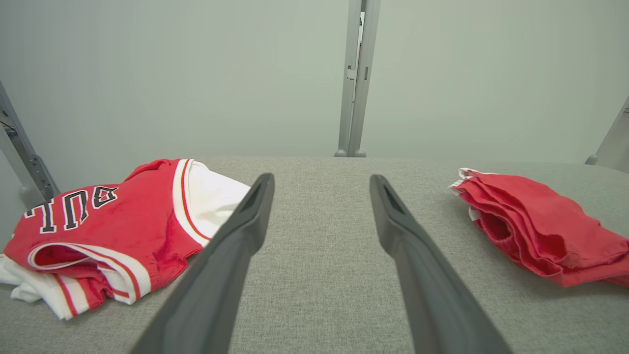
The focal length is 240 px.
**Question:** The spot at [159, 274] — depth?
A: 108 centimetres B: 63 centimetres C: 36 centimetres D: 21 centimetres
**Answer:** D

**Question:** what depth is the spot at [226, 206] at
A: 233 centimetres B: 56 centimetres C: 114 centimetres D: 27 centimetres
**Answer:** D

**Question:** the depth at the spot at [259, 70]?
A: 20 centimetres B: 67 centimetres C: 37 centimetres
**Answer:** B

